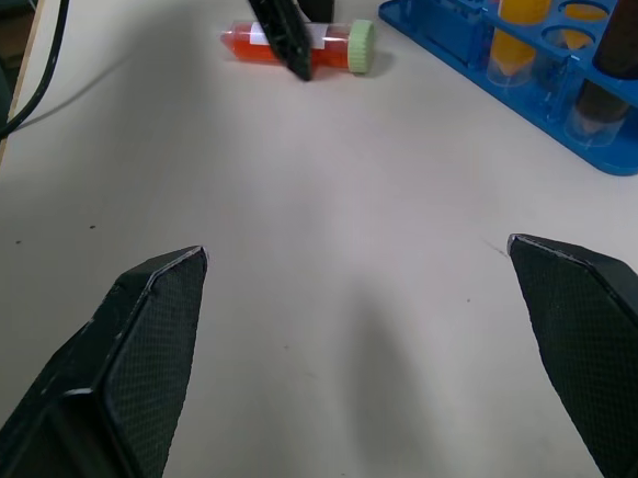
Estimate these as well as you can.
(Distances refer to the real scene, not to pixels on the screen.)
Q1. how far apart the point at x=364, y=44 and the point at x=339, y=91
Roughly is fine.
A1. 3 cm

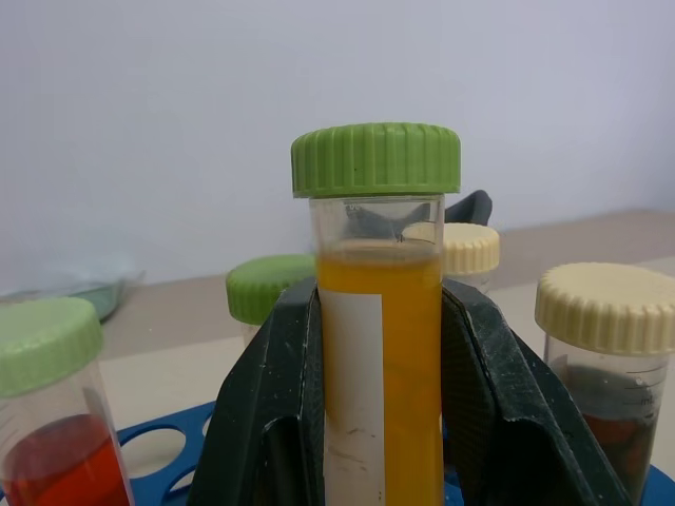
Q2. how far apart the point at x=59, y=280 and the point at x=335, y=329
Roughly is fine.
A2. 54 cm

